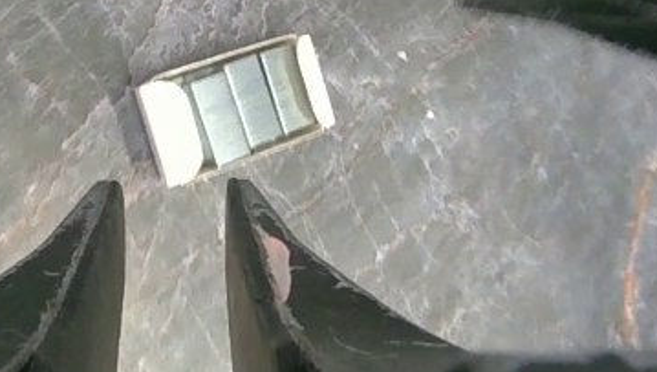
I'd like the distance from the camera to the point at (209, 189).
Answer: 24.6 cm
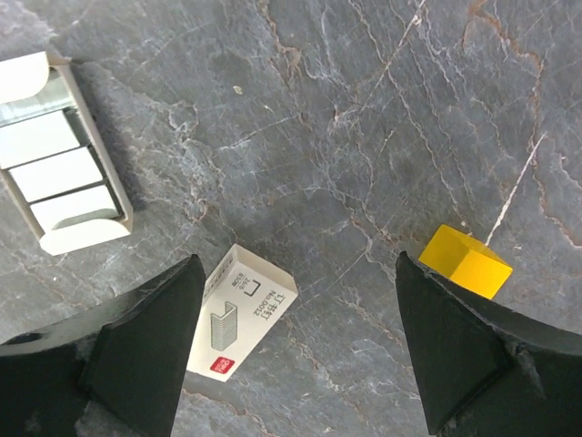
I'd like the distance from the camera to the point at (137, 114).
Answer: 14.0 cm
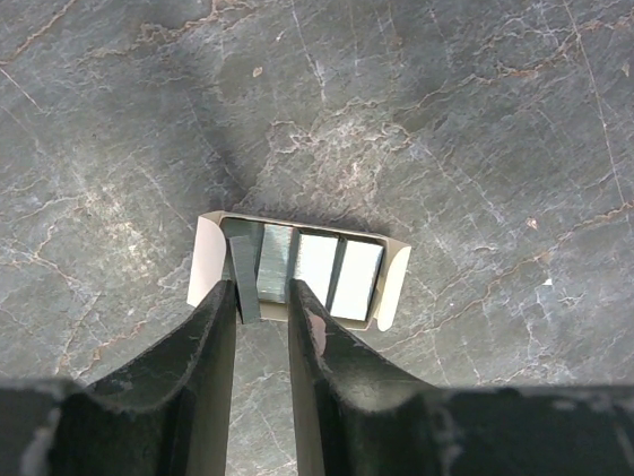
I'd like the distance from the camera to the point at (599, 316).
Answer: 19.6 cm
